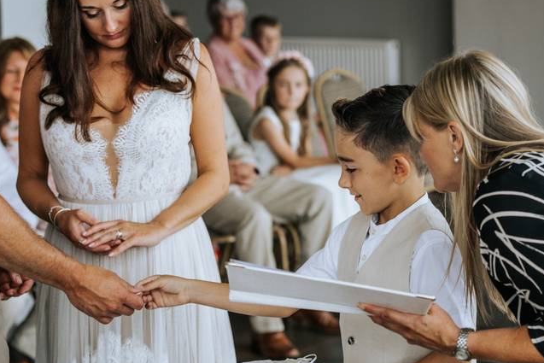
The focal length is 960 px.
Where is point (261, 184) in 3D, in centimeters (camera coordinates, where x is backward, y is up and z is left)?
(-471, -1, 5)

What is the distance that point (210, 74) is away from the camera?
7.33 feet

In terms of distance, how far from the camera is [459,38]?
317 inches

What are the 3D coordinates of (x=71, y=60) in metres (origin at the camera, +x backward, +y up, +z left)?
(-2.15, 0.27, 0.45)

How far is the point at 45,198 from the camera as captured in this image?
2.22 m

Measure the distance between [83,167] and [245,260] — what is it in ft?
7.34

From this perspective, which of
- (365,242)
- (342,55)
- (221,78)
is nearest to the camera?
(365,242)

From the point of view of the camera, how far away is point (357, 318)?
1.87 meters

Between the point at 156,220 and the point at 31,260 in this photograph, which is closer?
the point at 31,260

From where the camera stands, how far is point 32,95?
2.20 m

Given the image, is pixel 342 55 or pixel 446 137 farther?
pixel 342 55

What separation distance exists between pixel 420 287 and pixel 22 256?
0.73 meters

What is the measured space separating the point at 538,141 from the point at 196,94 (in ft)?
3.00

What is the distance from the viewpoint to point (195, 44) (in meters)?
2.24

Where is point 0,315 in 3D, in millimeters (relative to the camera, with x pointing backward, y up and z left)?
(-1820, -250, 508)

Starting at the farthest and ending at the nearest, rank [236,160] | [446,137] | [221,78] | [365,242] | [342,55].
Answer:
[342,55]
[221,78]
[236,160]
[365,242]
[446,137]

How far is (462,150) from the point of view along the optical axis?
1586 millimetres

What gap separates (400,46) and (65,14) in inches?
261

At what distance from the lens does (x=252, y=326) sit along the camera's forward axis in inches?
165

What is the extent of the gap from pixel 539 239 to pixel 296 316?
3.35m

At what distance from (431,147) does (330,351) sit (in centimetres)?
262

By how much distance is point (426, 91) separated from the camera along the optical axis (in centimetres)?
162
